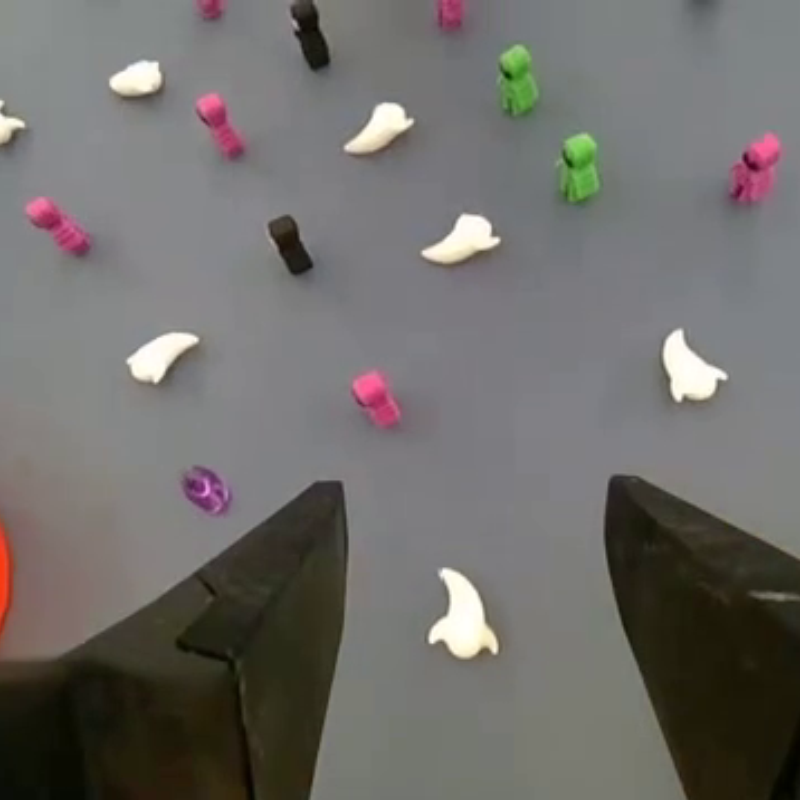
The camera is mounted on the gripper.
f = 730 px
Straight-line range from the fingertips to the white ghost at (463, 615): 0.167 meters.
